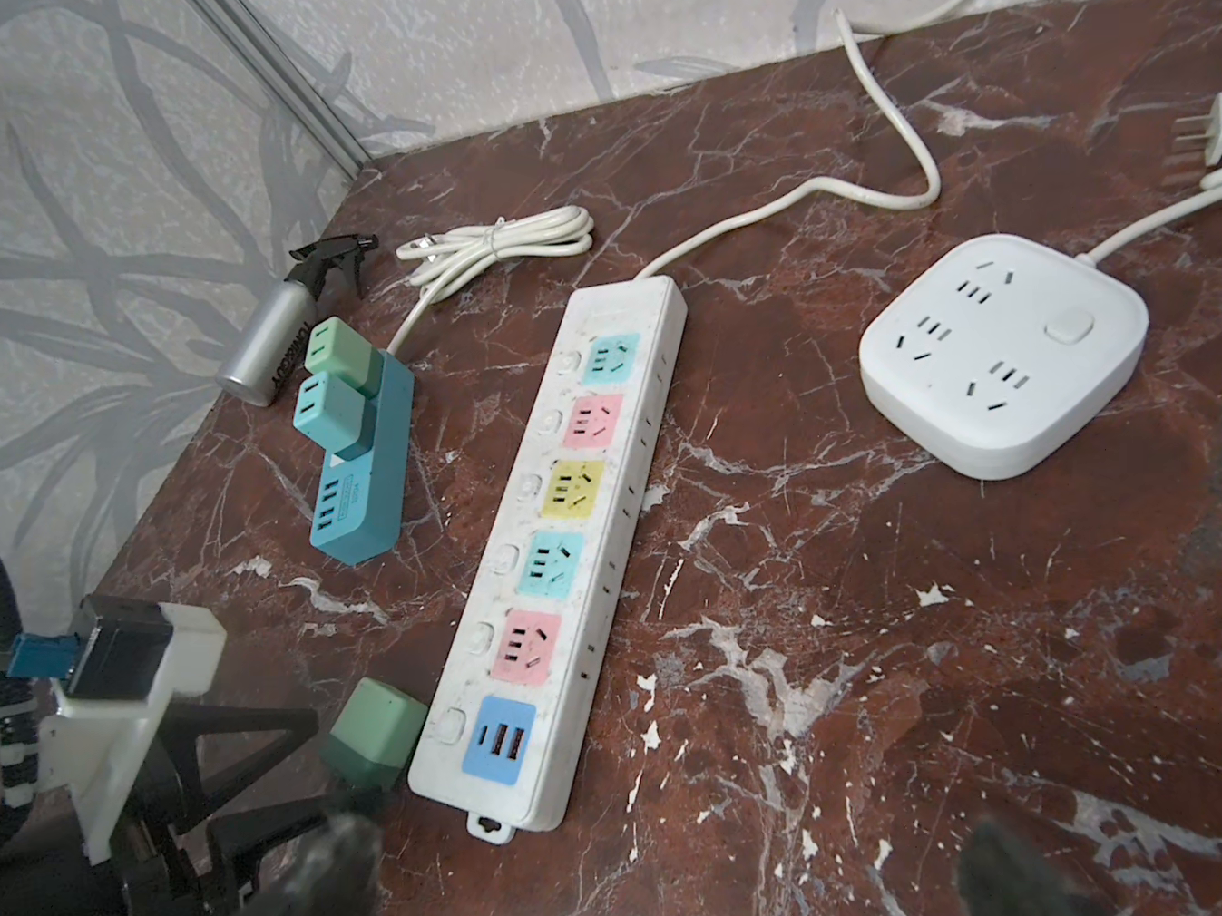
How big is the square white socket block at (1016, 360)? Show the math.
True span ≈ 10.2 cm
Edges: (926, 270), (1082, 426)
Apparent span = √((1082 - 926)² + (426 - 270)²) = 221 px
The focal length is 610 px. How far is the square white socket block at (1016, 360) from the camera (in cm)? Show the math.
Distance = focal length × true span / apparent span = 610 × 10.2 / 221 = 28.2 cm
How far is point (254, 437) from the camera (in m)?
0.576
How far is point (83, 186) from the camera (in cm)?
60.0
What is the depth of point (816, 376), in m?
0.348
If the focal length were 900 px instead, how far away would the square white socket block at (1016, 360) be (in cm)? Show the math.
Distance = focal length × true span / apparent span = 900 × 10.2 / 221 = 41.5 cm
